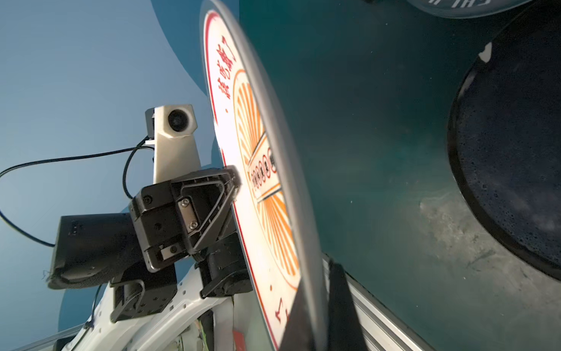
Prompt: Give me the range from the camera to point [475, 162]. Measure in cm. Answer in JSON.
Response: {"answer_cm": 19.2}

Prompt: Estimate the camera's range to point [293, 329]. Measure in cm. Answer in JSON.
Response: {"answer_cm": 7.4}

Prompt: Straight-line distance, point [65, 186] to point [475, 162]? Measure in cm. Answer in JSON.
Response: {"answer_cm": 74.4}

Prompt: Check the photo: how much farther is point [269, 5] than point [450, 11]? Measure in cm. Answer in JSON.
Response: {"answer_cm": 29.9}

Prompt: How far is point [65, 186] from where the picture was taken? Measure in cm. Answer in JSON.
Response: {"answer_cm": 61.6}

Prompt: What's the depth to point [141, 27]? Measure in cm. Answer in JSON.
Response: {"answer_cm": 58.0}

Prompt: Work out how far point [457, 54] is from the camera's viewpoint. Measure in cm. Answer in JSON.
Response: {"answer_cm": 19.4}

